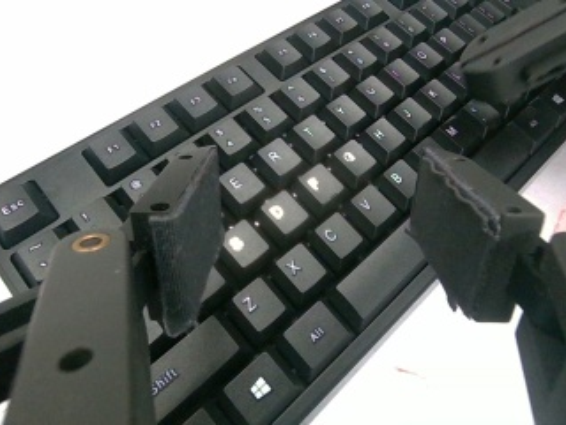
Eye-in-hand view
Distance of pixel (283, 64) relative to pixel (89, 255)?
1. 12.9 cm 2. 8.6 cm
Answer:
1. 12.9 cm
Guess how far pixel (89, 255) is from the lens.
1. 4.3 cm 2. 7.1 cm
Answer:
2. 7.1 cm
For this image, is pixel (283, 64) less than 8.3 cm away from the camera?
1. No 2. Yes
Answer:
1. No
